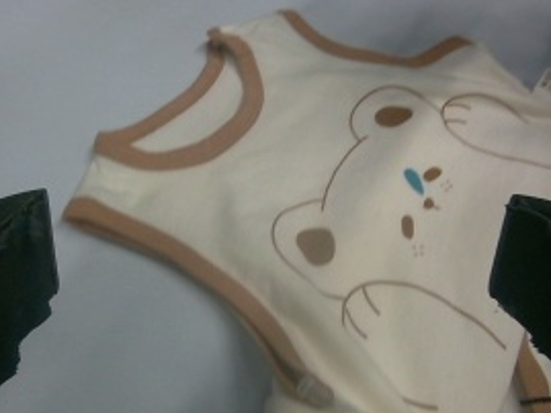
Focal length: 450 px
(1) Pixel [414, 221] is how far from pixel [431, 315]?
A. 5.2 centimetres B. 2.8 centimetres C. 17.6 centimetres D. 9.6 centimetres
Solution: A.
(2) Straight-line distance, pixel [31, 377] to pixel [437, 295]?
A. 32.8 centimetres B. 6.2 centimetres C. 18.8 centimetres D. 10.8 centimetres
Solution: C.
(3) How much distance separates the camera from pixel [431, 315]?
A. 22.0 centimetres B. 47.2 centimetres C. 101.2 centimetres
Solution: A.
(4) Give the depth of pixel [392, 29] relative to the camera.
A. 5.1 centimetres B. 34.4 centimetres C. 9.6 centimetres D. 18.1 centimetres
Solution: B.
